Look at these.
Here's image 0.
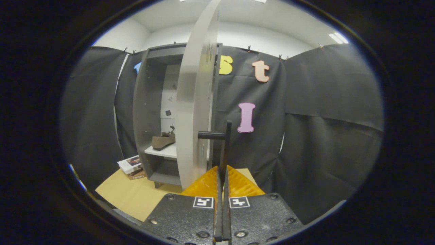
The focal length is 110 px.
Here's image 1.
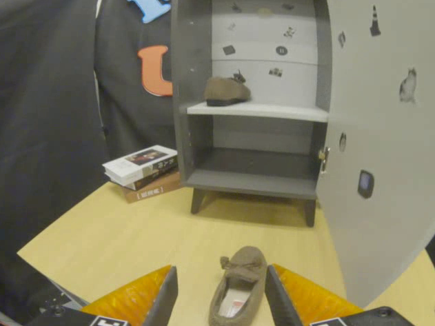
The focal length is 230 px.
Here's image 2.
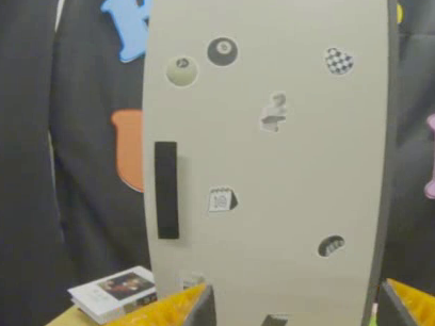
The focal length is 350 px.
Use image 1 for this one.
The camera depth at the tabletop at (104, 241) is 20.5 inches.
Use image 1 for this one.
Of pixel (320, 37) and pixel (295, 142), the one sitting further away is pixel (295, 142).
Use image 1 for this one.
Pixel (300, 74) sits 25.7 inches from the camera.
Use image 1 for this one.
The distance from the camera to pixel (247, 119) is 30.2 inches.
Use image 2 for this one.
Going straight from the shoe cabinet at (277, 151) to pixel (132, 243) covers 32.2 inches.
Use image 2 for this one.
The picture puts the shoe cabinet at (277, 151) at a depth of 19.3 inches.
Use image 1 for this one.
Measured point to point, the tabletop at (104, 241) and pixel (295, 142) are 27.5 inches apart.
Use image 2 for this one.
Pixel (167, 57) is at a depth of 18.2 inches.
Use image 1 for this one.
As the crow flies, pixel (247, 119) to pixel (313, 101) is 9.3 inches.
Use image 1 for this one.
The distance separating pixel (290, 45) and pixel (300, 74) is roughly 4.7 inches.
